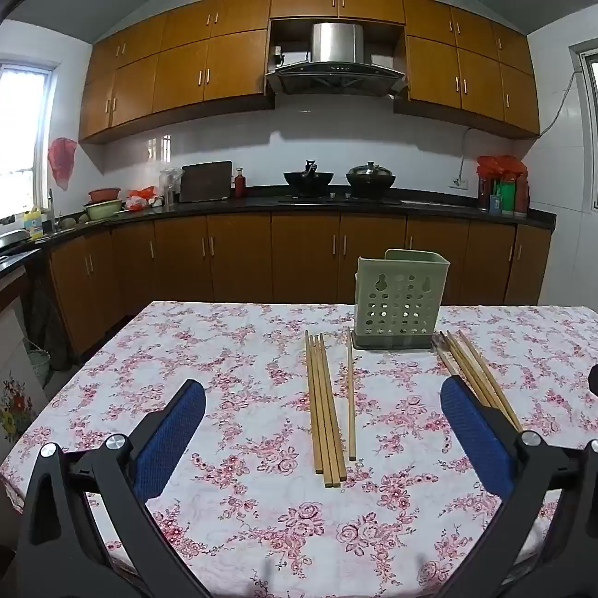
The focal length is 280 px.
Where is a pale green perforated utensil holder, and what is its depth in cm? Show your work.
Location: (398, 304)
Opposite edges: (397, 349), (404, 249)
Size in the image = sqrt((404 - 397)**2 + (349 - 249)**2) = 100 px
True size ~ 15.7 cm
Distance from the camera = focal length * true size / size in the image = 280 * 15.7 / 100 = 44.0 cm
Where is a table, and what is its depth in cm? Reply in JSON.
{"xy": [232, 506], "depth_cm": 18.5}
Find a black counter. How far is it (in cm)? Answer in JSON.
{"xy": [324, 204], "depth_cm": 148.5}
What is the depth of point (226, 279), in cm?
161.8
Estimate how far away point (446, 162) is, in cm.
187.8
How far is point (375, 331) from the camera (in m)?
0.423
